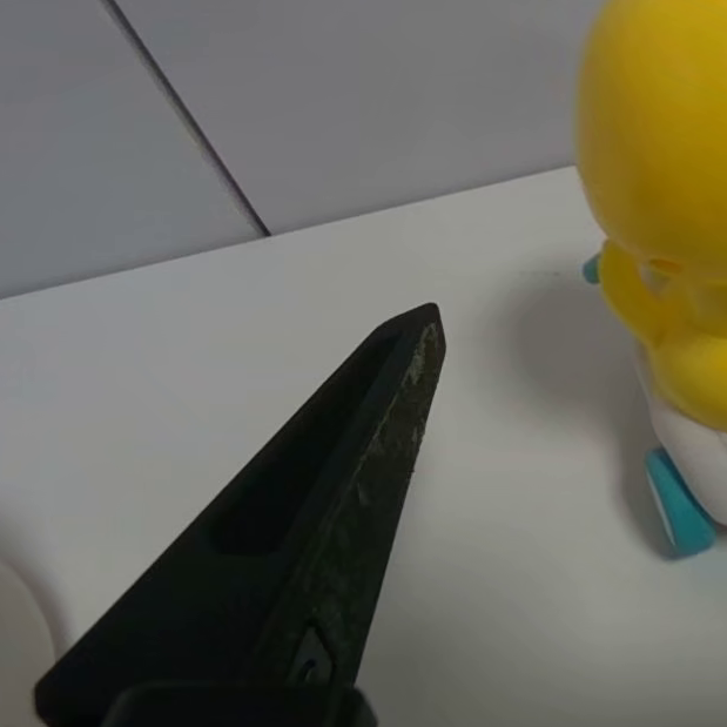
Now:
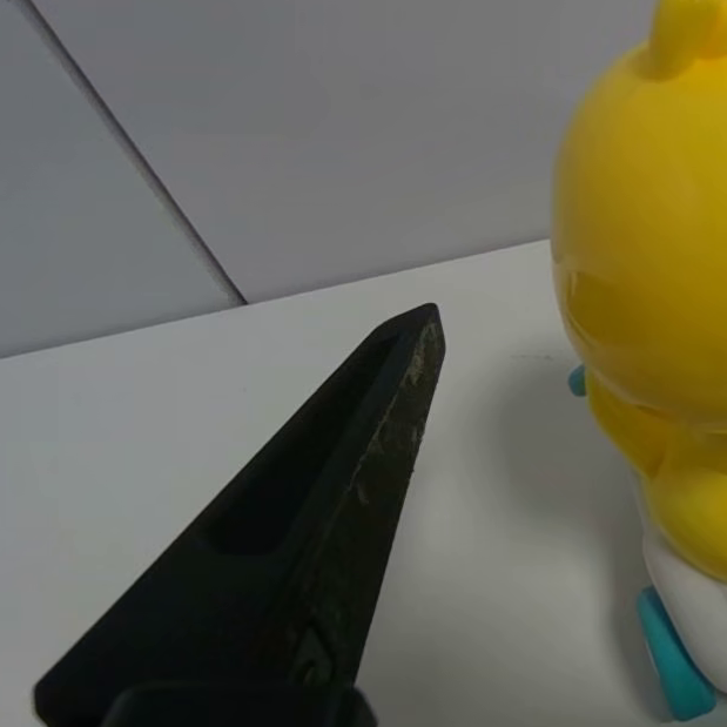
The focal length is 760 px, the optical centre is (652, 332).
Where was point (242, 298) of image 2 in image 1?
[265, 230]
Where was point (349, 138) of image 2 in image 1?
[367, 73]
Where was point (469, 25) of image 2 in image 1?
out of view
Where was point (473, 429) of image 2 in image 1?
[490, 336]
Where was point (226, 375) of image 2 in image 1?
[257, 297]
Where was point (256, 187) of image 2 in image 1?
[281, 121]
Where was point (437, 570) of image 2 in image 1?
[465, 453]
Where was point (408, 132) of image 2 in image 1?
[421, 67]
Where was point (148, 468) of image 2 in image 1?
[194, 378]
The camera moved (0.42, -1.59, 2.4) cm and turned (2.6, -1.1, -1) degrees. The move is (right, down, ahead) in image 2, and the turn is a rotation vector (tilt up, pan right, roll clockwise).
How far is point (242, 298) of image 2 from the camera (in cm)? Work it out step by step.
In image 1: (265, 230)
Lens distortion: small
With the camera's turn undone = (265, 230) rotated by (-2.6, 1.1, 1) degrees = (287, 259)
Parallax in x = 287 - 242 = 45 px
Pixels from centre = 287 - 652 = -365 px
Depth = (focal length * move right - pixels from centre * move ahead) / parallax = (760 * 0.42 - (-365) * 2.4) / 45 = (319.2 - (-876)) / 45 = 1195.2 / 45 = 26.6 cm
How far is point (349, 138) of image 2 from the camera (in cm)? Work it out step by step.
In image 1: (367, 73)
Lens distortion: small
With the camera's turn undone = (367, 73) rotated by (-2.6, 1.1, 1) degrees = (392, 108)
Parallax in x = 392 - 349 = 43 px
Pixels from centre = 392 - 652 = -260 px
Depth = (focal length * move right - pixels from centre * move ahead) / parallax = (760 * 0.42 - (-260) * 2.4) / 43 = (319.2 - (-624)) / 43 = 943.2 / 43 = 21.9 cm
